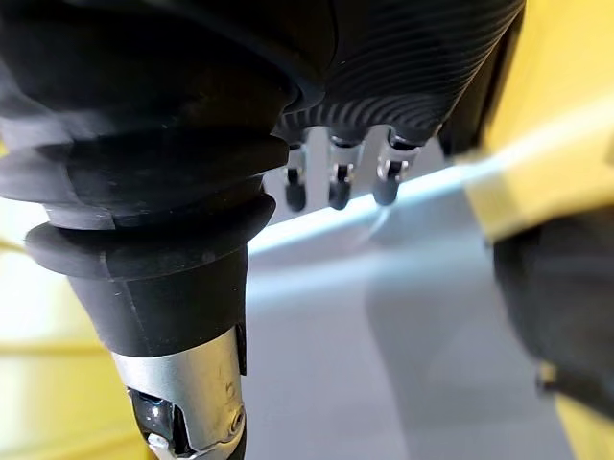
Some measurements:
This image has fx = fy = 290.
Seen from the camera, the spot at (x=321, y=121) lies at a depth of 3.9 in.
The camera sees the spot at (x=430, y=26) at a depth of 2.6 in.
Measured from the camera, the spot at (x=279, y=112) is 2.7 in away.
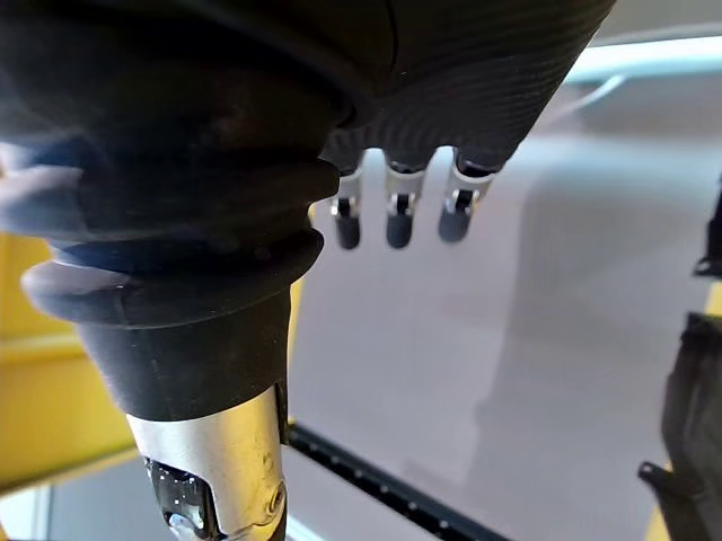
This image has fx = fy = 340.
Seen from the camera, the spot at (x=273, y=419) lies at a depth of 4.1 in.
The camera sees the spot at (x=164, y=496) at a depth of 3.9 in.
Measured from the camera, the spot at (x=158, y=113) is 1.8 in away.
